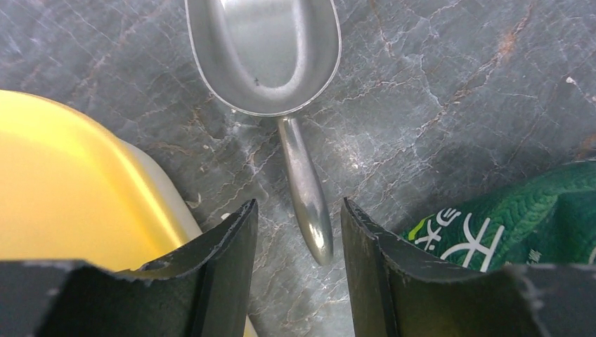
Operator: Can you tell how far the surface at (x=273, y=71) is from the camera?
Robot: 20.4 centimetres
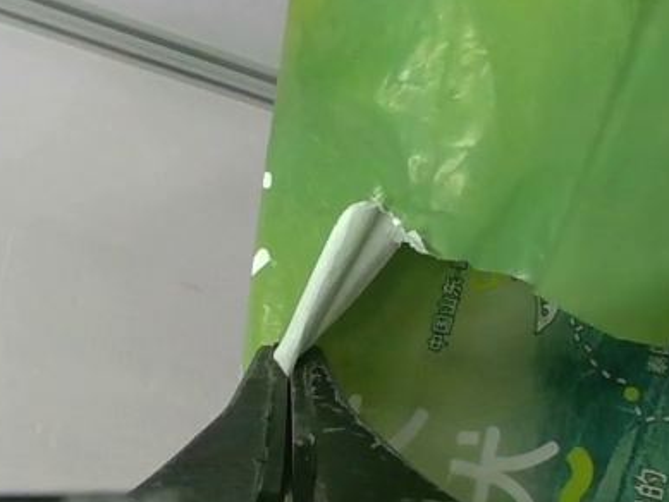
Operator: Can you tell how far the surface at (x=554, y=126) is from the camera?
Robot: 10.0 centimetres
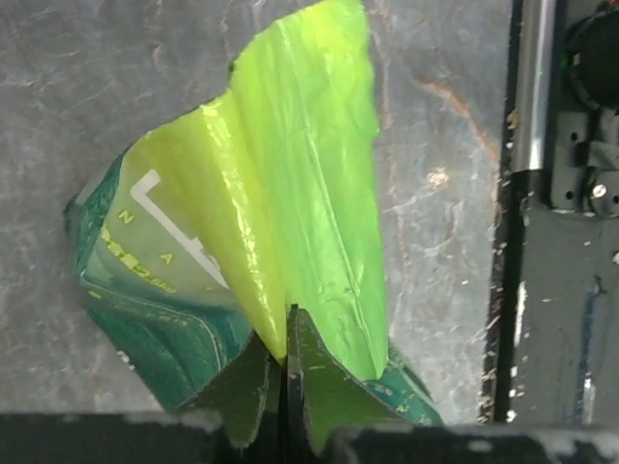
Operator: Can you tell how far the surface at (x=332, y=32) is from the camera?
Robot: 15.0 centimetres
